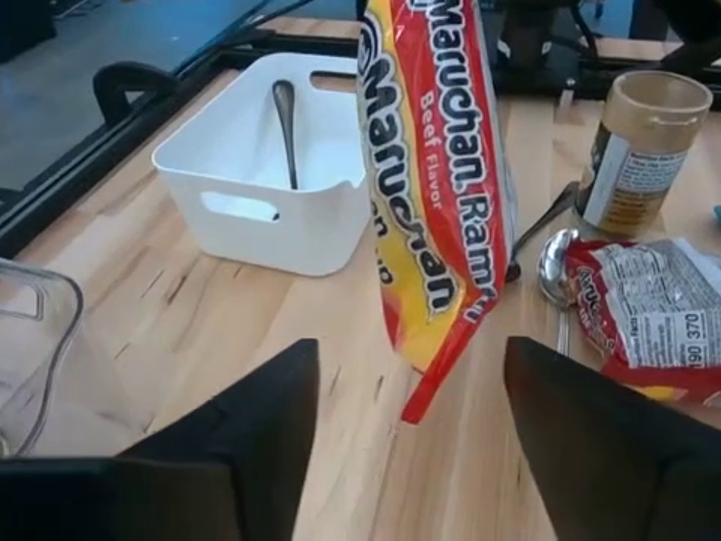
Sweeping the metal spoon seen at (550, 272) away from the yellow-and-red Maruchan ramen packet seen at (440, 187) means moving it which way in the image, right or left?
right
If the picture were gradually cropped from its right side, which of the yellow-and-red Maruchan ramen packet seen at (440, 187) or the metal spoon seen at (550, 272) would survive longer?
the yellow-and-red Maruchan ramen packet
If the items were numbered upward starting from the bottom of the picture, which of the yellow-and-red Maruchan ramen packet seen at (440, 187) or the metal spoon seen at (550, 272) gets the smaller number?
the metal spoon
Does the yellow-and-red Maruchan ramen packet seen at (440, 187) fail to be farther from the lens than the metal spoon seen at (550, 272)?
yes
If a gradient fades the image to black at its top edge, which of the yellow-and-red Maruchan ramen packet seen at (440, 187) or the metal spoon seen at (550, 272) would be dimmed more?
the yellow-and-red Maruchan ramen packet
